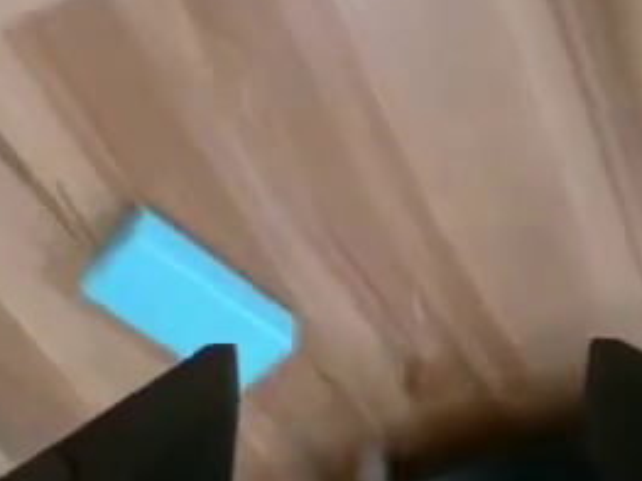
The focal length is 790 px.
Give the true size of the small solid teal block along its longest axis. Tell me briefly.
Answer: I make the small solid teal block about 2.5 inches.
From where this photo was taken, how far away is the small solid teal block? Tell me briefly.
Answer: About 9.3 inches.
